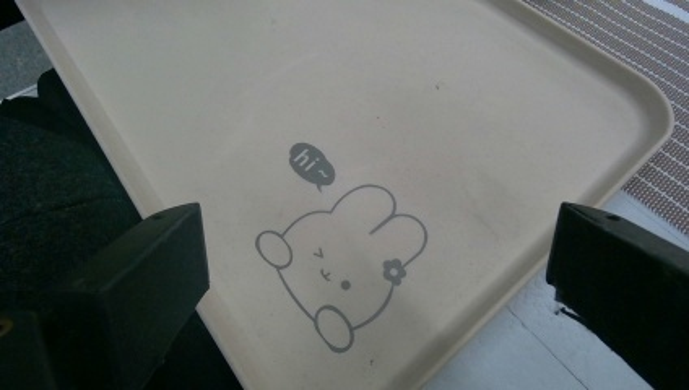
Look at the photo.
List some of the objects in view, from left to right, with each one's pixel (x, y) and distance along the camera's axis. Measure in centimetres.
- beige tray: [372, 182]; 18.9 cm
- brown striped placemat: [652, 41]; 23.6 cm

